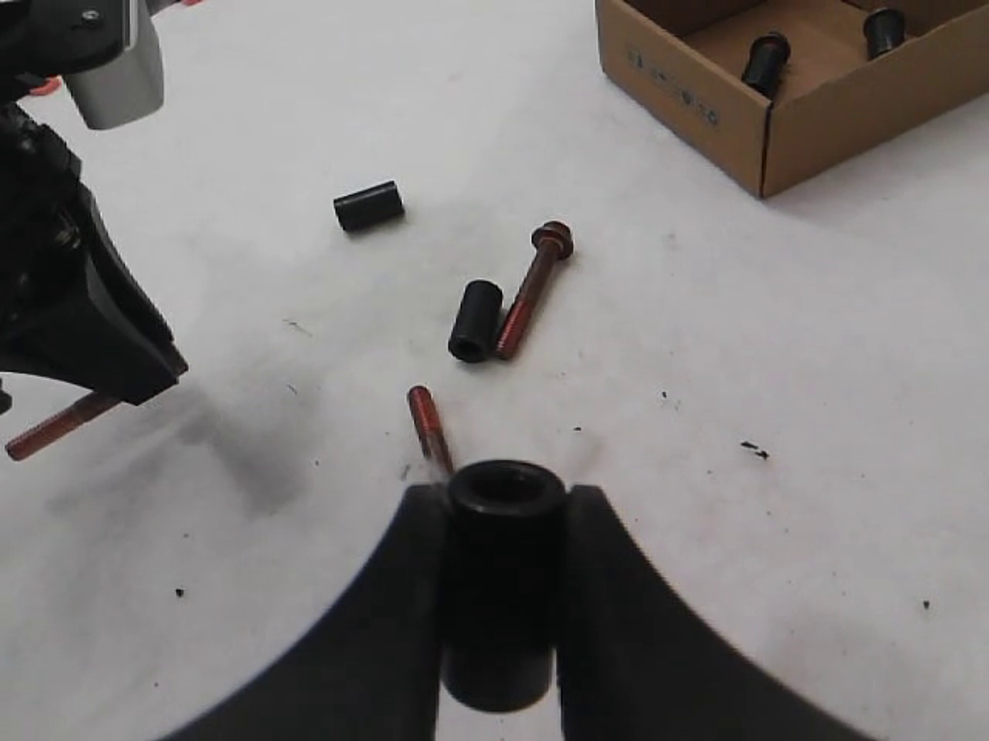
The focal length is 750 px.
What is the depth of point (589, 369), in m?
0.309
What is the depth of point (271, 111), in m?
0.493
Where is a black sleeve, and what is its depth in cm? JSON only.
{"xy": [504, 581], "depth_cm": 10.3}
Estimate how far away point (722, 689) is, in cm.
6.8
